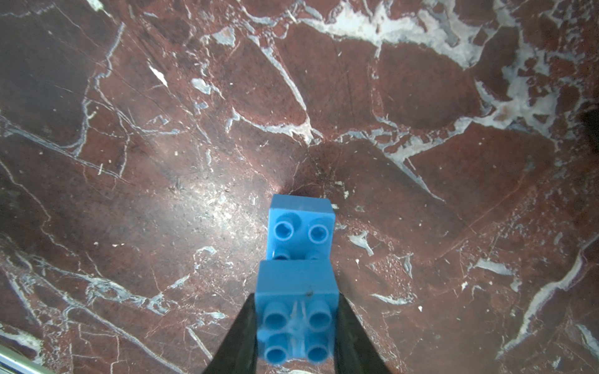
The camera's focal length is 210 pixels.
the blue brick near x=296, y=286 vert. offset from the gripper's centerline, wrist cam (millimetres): 17 up
